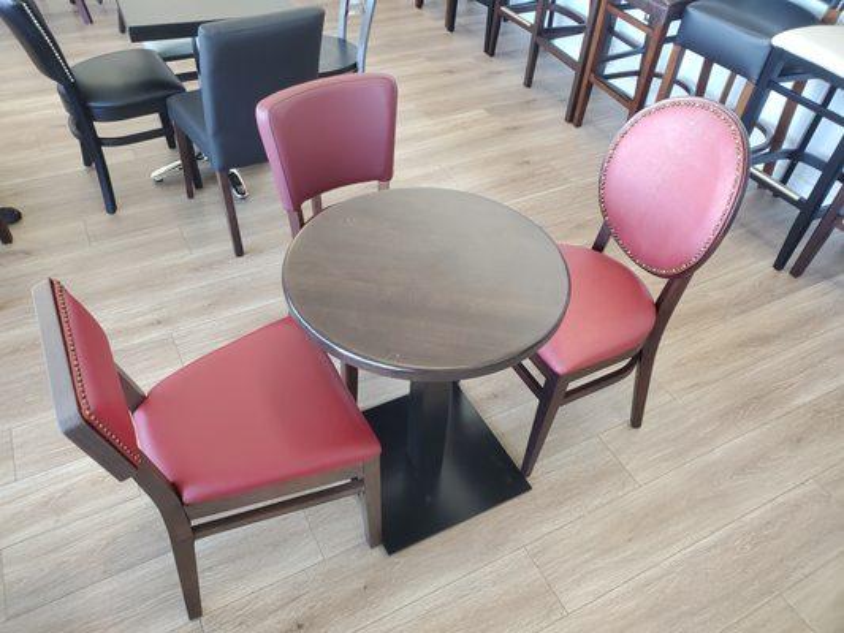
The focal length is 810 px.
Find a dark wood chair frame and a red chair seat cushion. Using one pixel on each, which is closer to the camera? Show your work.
Dark wood chair frame: at (167, 494), depth ≈ 145.3 cm
Red chair seat cushion: at (252, 416), depth ≈ 160.1 cm
Depths: 145.3 < 160.1
Closer to the camera: dark wood chair frame
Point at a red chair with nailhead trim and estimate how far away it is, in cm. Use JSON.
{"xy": [657, 235], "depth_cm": 183.0}
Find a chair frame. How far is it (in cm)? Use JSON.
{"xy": [631, 358], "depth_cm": 195.5}
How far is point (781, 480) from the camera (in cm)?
205.9
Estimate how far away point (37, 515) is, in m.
1.886
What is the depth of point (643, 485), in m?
2.035
